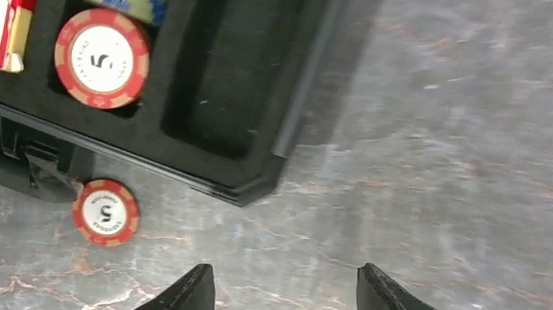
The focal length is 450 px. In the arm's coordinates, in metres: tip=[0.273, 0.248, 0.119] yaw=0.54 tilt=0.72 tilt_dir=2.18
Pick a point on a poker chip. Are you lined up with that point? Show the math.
Poker chip: at (102, 46)
Going straight down, the gripper lands at: (297, 219)
Error right in the picture ≈ -0.079 m
Error up in the picture ≈ 0.082 m
Picture right, in the arm's axes = (cos(yaw), sin(yaw)) = (cos(0.54), sin(0.54)) = (0.858, 0.514)
Picture up, in the arm's axes = (-sin(yaw), cos(yaw)) = (-0.514, 0.858)
Move = error right * picture right + error up * picture up = -0.079 * (0.858, 0.514) + 0.082 * (-0.514, 0.858) = (-0.110, 0.030) m
New position = tip + move = (0.273, 0.248) + (-0.110, 0.030) = (0.163, 0.278) m
Distance to move = sqrt((-0.110)^2 + 0.030^2) = 0.114 m
Lined up (within 0.02 m)? 0.114 >= 0.02, so no
